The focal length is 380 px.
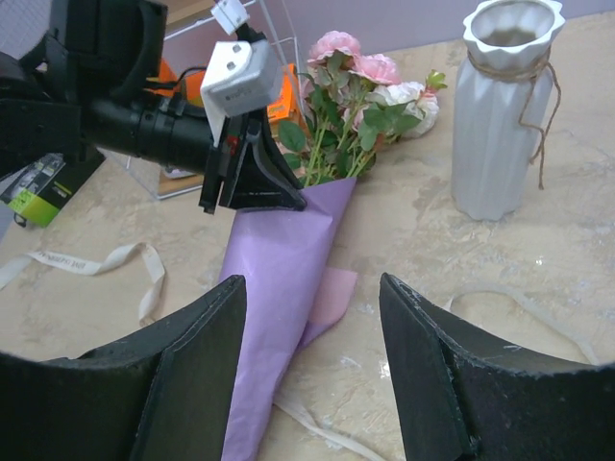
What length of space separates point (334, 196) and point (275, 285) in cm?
12.0

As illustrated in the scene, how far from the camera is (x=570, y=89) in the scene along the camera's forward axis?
1.720ft

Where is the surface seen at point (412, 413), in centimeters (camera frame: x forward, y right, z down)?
(9.7, 2.5, 4.6)

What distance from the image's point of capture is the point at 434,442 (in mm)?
80

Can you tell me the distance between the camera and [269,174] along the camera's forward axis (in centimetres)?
33.6

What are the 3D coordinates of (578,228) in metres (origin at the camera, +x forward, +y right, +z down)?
(0.432, 0.305, -0.010)

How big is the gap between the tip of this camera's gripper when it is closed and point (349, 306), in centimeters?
32.9

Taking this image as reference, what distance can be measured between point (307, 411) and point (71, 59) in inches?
15.42

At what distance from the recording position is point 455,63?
610 mm

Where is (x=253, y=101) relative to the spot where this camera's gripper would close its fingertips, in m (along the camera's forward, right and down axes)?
(0.106, -0.041, -0.110)

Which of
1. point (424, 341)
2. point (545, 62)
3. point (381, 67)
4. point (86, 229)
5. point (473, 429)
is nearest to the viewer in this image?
point (473, 429)

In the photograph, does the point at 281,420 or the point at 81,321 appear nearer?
the point at 281,420

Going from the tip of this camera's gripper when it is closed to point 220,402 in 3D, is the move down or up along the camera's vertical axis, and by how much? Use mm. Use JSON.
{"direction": "down", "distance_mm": 30}

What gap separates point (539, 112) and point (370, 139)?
0.218m

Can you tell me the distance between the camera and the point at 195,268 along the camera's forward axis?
0.566 meters

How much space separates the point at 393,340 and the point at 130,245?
2.000 feet

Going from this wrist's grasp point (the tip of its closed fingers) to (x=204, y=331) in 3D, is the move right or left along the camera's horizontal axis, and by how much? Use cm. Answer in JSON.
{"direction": "left", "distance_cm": 2.6}

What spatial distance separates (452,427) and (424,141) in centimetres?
53.3

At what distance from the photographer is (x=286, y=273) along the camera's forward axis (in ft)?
1.283

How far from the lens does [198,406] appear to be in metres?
0.088

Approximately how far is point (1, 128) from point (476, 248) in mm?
457

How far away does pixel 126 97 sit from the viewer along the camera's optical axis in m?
0.277

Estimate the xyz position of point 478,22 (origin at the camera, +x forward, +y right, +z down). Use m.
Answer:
(0.306, 0.133, -0.175)

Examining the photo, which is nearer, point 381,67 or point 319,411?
point 319,411

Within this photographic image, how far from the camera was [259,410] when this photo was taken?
1.220 feet

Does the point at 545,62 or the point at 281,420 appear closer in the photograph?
the point at 545,62

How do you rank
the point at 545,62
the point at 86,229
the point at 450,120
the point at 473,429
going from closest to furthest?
the point at 473,429, the point at 545,62, the point at 450,120, the point at 86,229
